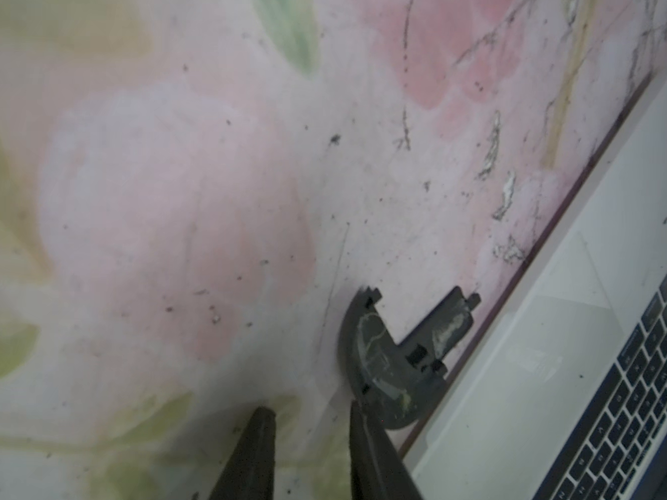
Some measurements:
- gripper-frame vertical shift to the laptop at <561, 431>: down: 6.4 centimeters
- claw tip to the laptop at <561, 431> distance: 14.3 centimeters
